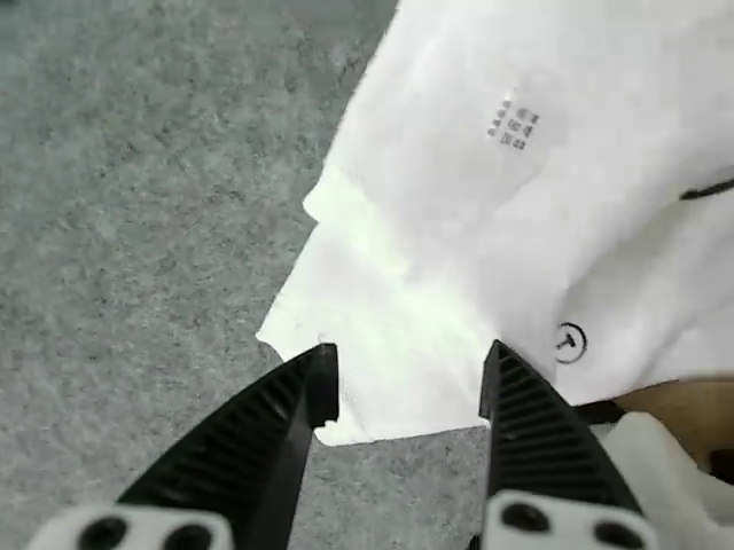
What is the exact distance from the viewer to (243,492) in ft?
0.271

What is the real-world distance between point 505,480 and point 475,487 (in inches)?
4.20

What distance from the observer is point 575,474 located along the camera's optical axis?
8.4cm

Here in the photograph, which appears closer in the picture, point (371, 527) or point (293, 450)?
point (293, 450)

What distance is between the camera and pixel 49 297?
0.668 feet

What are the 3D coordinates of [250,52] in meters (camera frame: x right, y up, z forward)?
(-0.032, 0.065, 0.158)

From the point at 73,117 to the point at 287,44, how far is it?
0.266 feet

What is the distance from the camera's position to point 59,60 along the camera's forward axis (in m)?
0.174

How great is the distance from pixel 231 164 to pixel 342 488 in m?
0.123

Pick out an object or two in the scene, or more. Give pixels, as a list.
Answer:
- white shirt [493,207]

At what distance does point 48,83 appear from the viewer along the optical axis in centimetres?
17.8

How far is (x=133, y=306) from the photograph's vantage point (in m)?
0.195

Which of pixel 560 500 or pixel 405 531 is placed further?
pixel 405 531

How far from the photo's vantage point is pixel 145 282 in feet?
0.624

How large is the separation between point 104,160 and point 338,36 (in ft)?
0.301

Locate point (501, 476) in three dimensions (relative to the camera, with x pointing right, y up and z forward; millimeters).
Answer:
(23, -33, 84)

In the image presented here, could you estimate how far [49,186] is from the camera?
7.44 inches

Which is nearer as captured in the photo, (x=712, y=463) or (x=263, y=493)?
(x=263, y=493)
